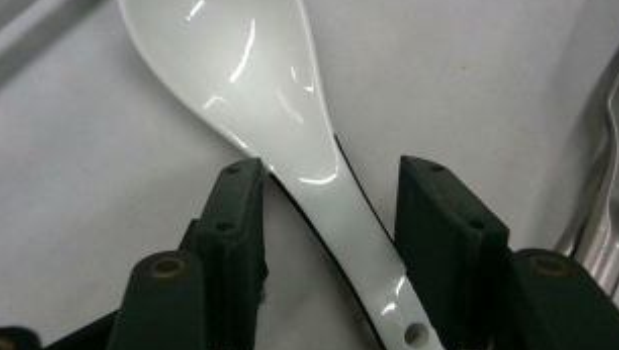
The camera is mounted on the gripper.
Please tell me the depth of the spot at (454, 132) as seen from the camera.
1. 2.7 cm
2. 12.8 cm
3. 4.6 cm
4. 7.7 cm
2. 12.8 cm
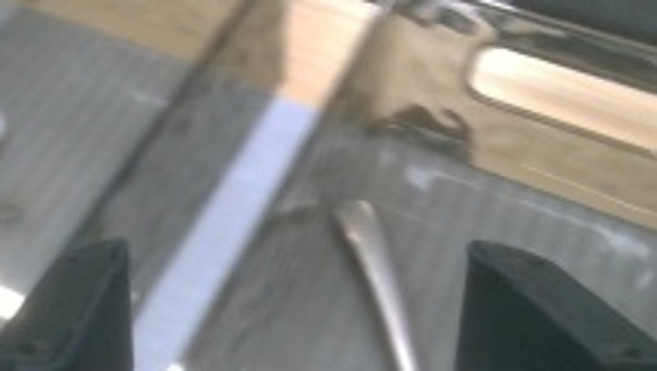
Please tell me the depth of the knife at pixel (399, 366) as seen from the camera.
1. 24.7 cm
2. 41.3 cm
1. 24.7 cm
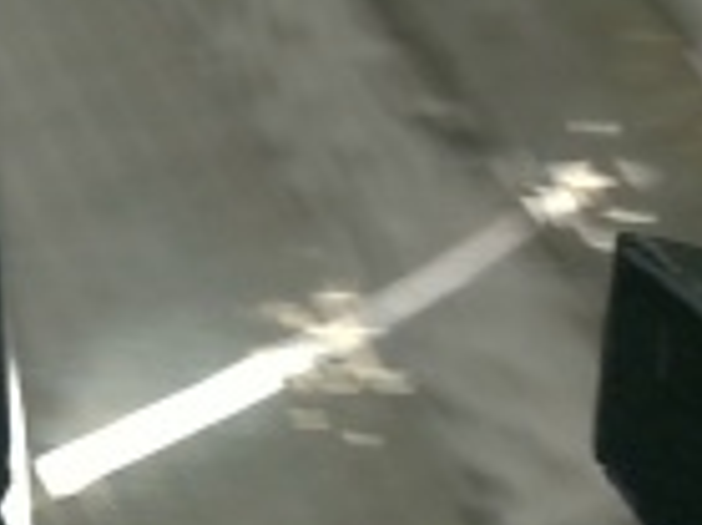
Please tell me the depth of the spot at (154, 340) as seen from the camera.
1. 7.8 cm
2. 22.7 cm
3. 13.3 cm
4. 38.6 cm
2. 22.7 cm
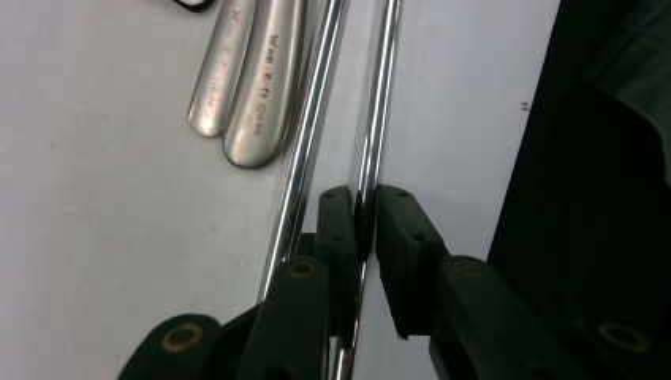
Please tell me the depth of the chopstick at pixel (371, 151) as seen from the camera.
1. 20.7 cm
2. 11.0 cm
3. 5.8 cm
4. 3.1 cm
2. 11.0 cm
